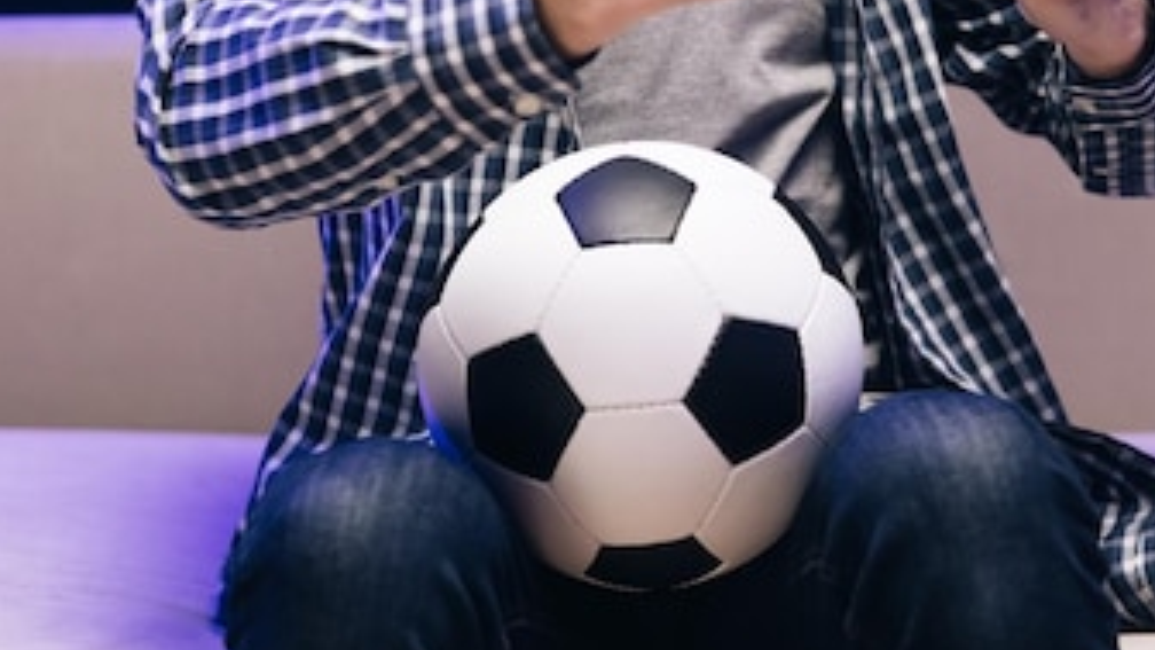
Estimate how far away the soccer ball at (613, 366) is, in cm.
160.2
